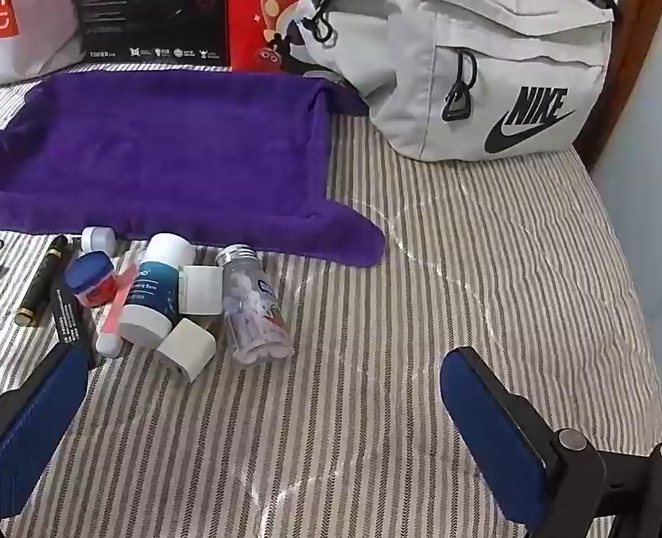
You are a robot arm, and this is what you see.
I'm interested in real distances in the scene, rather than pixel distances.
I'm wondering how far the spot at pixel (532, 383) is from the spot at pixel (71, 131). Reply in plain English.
Measured point to point, the spot at pixel (71, 131) and the spot at pixel (532, 383) are 49.8 cm apart.
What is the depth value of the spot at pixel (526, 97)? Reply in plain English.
Seen from the camera, the spot at pixel (526, 97) lies at a depth of 35.2 cm.
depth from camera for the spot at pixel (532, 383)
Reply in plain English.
The range from the camera to the spot at pixel (532, 383) is 28.1 cm.
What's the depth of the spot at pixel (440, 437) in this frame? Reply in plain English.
From where the picture was taken, the spot at pixel (440, 437) is about 25.1 cm away.
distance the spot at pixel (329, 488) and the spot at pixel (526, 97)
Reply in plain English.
distance from the spot at pixel (329, 488) to the spot at pixel (526, 97) is roughly 37.4 cm
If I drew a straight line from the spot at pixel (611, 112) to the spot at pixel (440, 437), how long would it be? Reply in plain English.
Between the spot at pixel (611, 112) and the spot at pixel (440, 437), the distance is 59.9 cm.
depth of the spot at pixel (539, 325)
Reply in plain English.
The depth of the spot at pixel (539, 325) is 31.0 cm.
